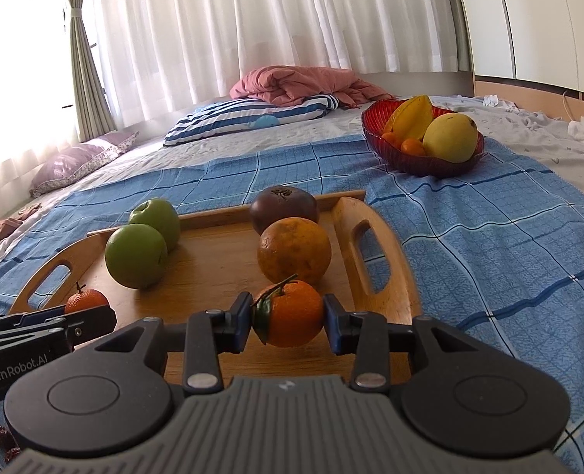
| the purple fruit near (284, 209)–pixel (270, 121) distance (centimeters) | 84.4 |
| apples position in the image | (136, 254) |
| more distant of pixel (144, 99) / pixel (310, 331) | pixel (144, 99) |
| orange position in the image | (294, 251) |
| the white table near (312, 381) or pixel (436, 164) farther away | can't see any white table |
